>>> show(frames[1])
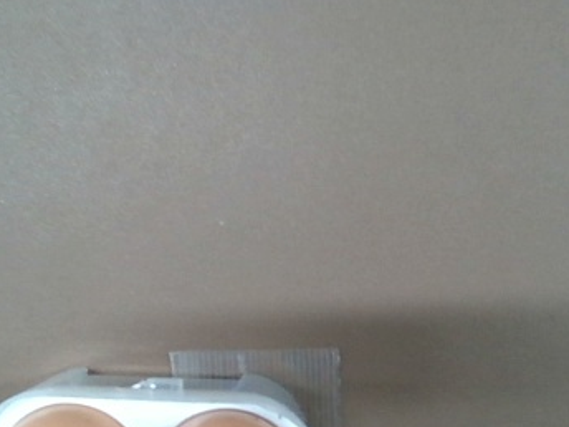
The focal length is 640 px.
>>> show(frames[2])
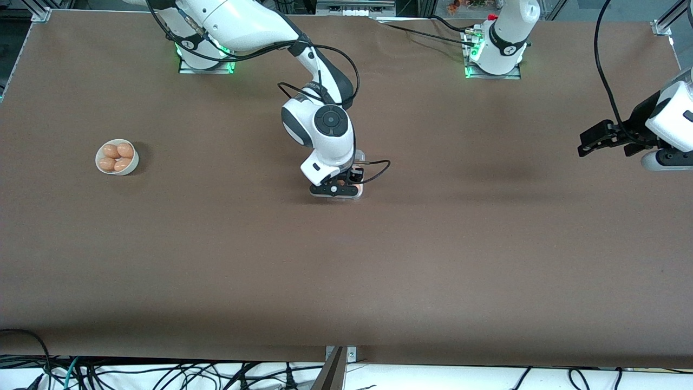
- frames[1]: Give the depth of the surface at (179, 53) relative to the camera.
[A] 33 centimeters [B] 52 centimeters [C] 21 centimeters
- [C] 21 centimeters
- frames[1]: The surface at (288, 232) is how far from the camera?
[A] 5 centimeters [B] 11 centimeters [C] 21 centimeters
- [C] 21 centimeters
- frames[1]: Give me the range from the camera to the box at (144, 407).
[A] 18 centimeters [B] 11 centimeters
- [A] 18 centimeters
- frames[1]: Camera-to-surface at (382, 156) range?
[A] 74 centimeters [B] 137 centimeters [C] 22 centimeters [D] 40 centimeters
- [C] 22 centimeters
